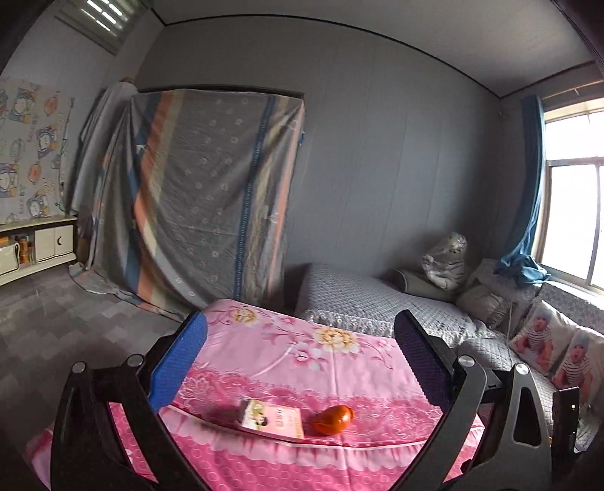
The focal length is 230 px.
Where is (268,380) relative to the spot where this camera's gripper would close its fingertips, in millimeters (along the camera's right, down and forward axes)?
(-63, 223, 257)

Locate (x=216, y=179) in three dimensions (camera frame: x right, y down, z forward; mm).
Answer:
(-548, -418, 1370)

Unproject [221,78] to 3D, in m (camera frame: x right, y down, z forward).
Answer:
(-0.775, -1.614, 1.716)

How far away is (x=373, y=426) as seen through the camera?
30.2cm

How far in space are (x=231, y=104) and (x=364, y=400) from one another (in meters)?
1.658

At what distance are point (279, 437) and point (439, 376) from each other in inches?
12.09

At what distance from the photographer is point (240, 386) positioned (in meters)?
0.351

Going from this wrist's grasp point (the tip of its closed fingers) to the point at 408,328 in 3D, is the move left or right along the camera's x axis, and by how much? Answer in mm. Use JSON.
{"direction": "right", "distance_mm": 50}

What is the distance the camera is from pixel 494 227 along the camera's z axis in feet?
6.321

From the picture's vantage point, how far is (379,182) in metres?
1.885

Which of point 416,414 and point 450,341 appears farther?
point 450,341

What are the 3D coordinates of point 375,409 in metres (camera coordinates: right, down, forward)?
(0.141, 0.313, 0.346)

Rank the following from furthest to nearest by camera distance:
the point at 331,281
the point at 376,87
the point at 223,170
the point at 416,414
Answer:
the point at 376,87 > the point at 331,281 > the point at 223,170 > the point at 416,414

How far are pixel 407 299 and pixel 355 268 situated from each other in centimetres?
58.6

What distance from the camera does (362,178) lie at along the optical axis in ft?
6.164

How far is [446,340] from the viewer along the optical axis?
1.046m

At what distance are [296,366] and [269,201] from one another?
1.103m

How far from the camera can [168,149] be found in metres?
1.329

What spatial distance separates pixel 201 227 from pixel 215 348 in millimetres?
1131

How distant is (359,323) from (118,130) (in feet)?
7.309

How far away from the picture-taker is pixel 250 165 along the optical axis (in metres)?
1.358

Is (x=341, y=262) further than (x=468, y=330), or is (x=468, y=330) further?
(x=341, y=262)

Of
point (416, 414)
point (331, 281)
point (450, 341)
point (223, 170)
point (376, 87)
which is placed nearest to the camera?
point (416, 414)

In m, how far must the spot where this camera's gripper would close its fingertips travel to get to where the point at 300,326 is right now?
0.534

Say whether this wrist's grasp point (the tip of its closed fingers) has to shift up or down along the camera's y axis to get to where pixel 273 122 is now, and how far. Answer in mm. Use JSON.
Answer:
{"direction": "up", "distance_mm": 808}

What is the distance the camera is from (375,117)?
5.870 ft

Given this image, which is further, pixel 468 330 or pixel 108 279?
pixel 108 279
